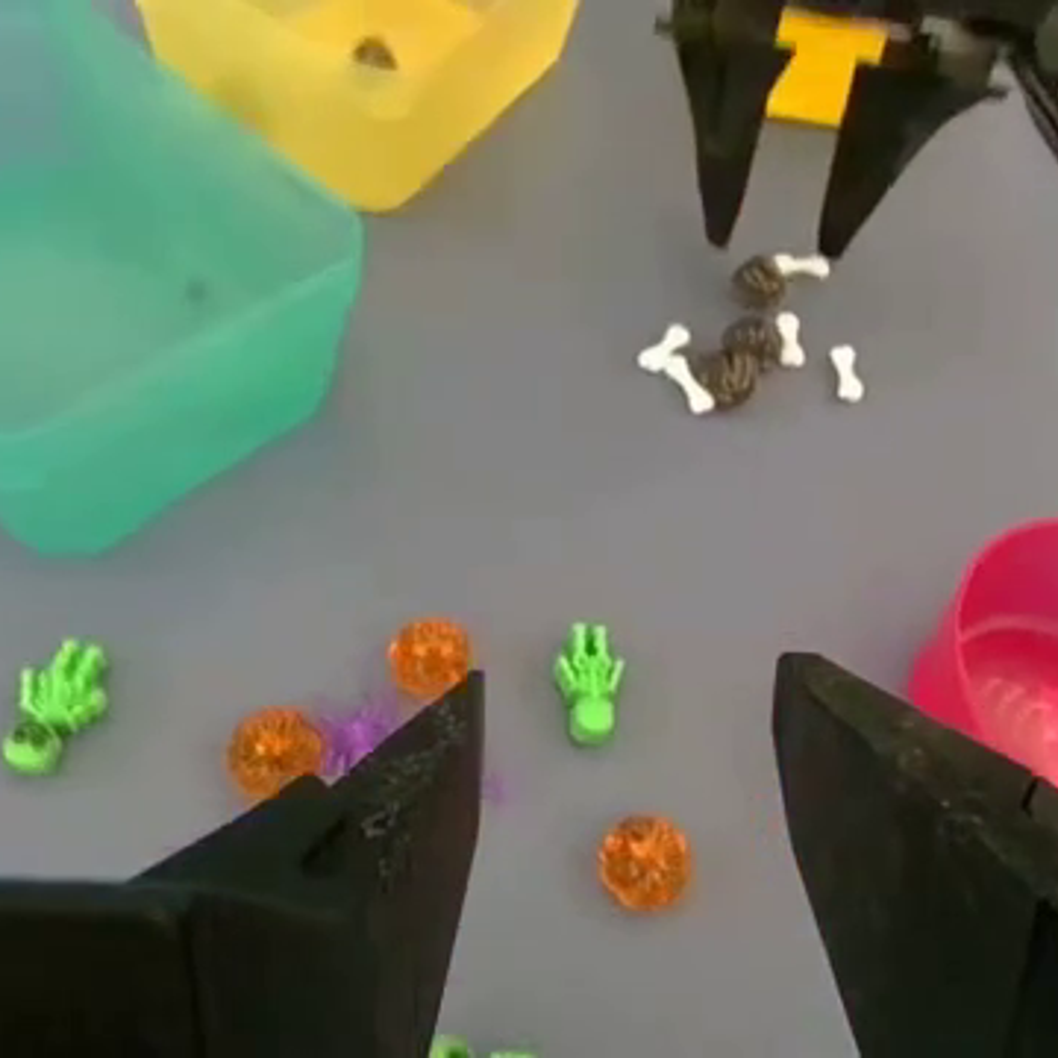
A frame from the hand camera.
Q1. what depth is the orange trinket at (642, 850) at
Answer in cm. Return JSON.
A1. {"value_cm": 24.3}

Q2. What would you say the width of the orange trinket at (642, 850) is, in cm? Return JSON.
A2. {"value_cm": 2.3}

